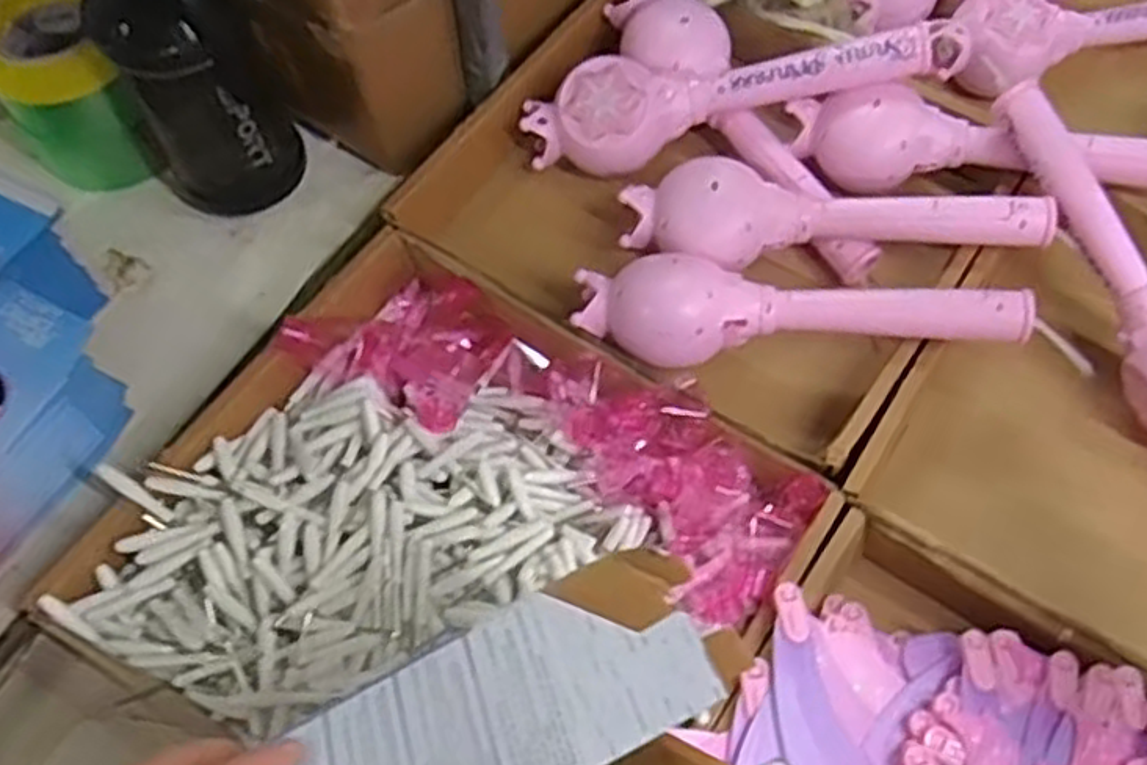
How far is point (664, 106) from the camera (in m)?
0.697
